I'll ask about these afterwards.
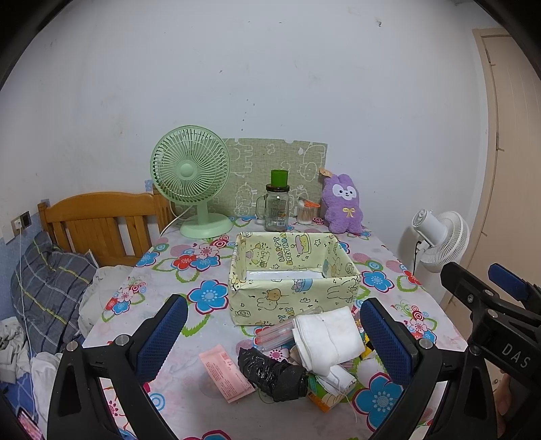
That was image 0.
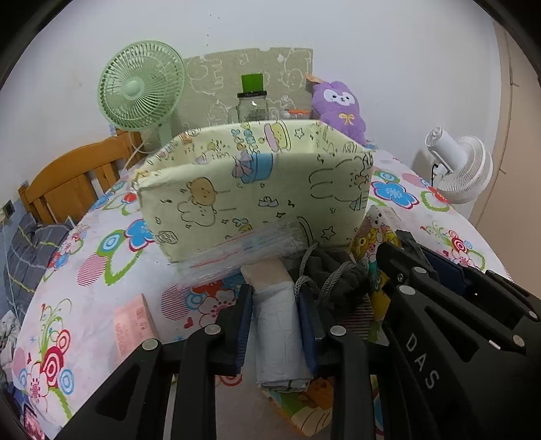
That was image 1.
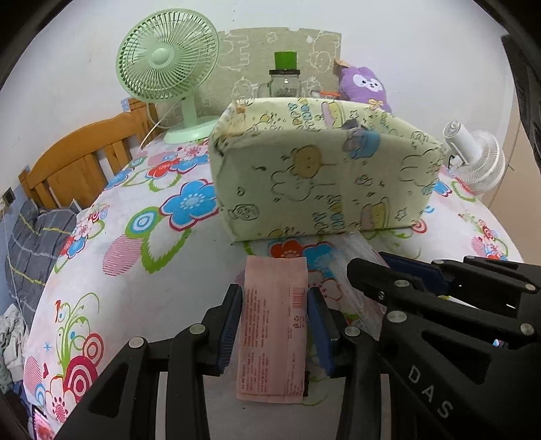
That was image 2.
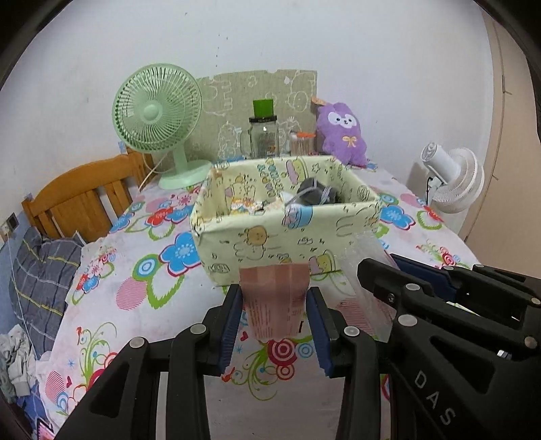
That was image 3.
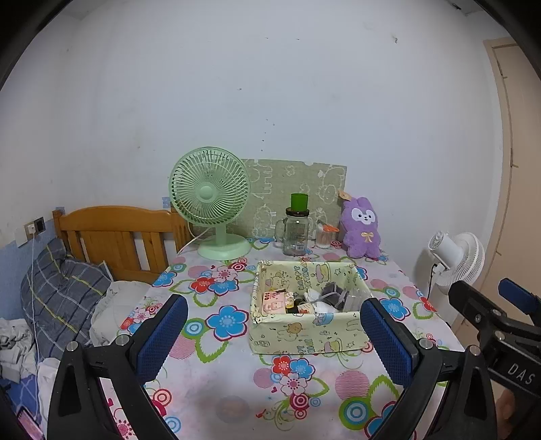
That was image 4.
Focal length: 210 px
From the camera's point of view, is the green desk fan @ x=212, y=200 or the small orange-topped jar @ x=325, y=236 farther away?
small orange-topped jar

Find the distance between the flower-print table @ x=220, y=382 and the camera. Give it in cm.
24.8

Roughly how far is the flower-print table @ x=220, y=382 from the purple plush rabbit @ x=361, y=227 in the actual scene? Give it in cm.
58.8

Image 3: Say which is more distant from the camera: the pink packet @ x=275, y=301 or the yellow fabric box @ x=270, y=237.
yellow fabric box

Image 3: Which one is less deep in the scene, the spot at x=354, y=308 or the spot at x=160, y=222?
spot at x=354, y=308

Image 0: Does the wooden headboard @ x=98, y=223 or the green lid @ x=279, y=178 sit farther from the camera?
wooden headboard

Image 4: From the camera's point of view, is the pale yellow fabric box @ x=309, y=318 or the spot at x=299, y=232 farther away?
spot at x=299, y=232

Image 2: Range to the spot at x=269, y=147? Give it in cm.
11.6

